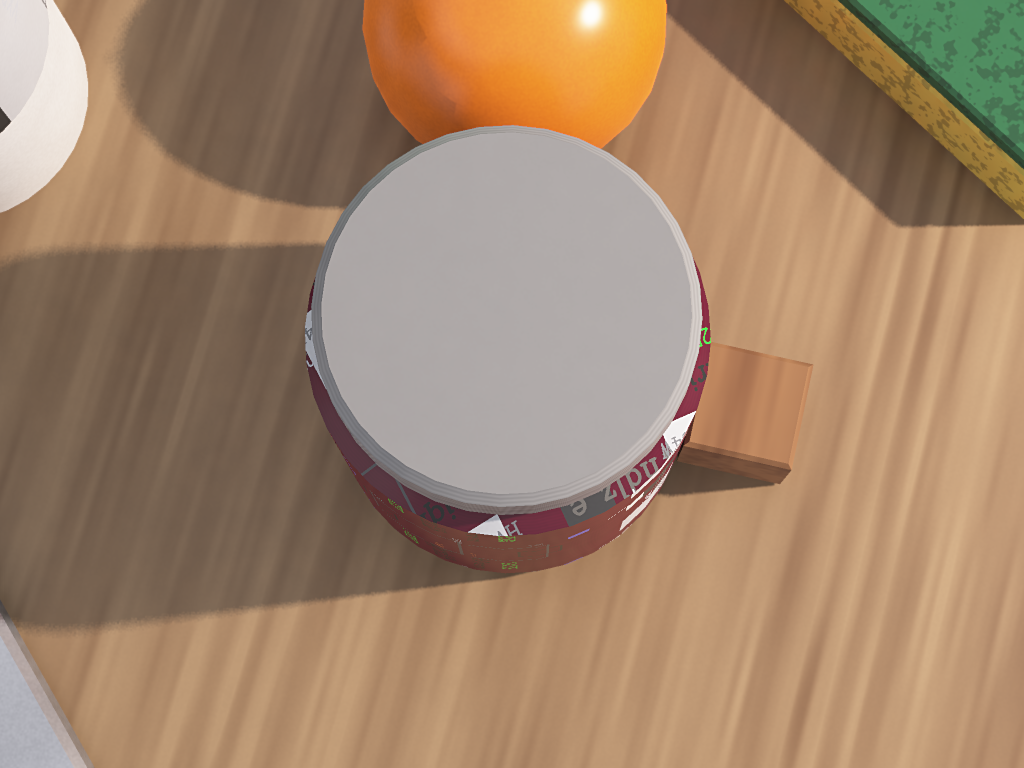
Q1. distance from camera to the block at [748, 414]?
A1. ~44.2 cm

Q2. Given the spot at pixel [609, 512] and the spot at pixel [669, 88], return the one closer to the camera.
A2. The spot at pixel [609, 512]

Q3. Of the spot at pixel [690, 325] and the spot at pixel [442, 586], which lies nearer to the camera?
A3. The spot at pixel [690, 325]

Q4. Give me the depth of the jar at [508, 346].
A4. ~37.2 cm

Q5. What distance separates the jar at [508, 346] from the spot at pixel [609, 512]?
A5. ~4.2 cm

